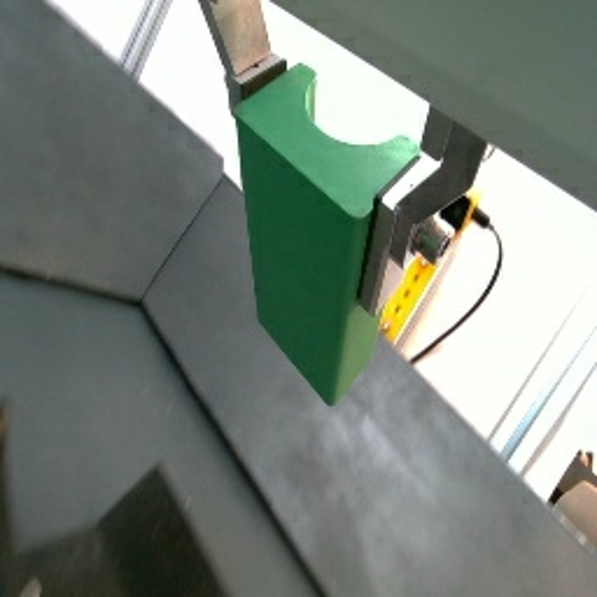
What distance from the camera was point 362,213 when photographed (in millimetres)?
106

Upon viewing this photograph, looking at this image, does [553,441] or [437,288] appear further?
[437,288]

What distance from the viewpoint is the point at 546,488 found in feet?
1.295

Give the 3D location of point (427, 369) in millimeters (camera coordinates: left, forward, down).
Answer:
(-187, 498, 70)

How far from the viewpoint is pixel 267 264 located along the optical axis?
0.160 metres

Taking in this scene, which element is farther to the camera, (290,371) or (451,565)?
(290,371)

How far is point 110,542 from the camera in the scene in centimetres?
20.0

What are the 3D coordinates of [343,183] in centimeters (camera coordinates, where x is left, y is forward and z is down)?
(-1.6, 11.1, -2.7)

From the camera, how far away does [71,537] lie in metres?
0.190

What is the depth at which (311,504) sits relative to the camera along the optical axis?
32.3 centimetres

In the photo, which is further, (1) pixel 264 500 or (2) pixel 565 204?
(2) pixel 565 204

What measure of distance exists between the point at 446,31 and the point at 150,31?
37.86 inches

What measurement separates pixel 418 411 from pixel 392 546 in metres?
0.112

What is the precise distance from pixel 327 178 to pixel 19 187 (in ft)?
1.082

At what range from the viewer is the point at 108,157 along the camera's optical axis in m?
0.400

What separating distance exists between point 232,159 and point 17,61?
426 millimetres

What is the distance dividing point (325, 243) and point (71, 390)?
0.241 m

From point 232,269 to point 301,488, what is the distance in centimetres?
22.6

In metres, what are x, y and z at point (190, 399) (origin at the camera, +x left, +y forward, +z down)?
(0.103, 0.372, 0.076)

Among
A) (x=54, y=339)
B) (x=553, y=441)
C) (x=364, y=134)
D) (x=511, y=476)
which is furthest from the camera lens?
(x=364, y=134)

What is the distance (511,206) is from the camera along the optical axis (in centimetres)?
48.0

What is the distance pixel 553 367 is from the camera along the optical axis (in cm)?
40.1

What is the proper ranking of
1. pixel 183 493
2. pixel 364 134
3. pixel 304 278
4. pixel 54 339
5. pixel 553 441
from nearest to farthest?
1. pixel 304 278
2. pixel 183 493
3. pixel 54 339
4. pixel 553 441
5. pixel 364 134
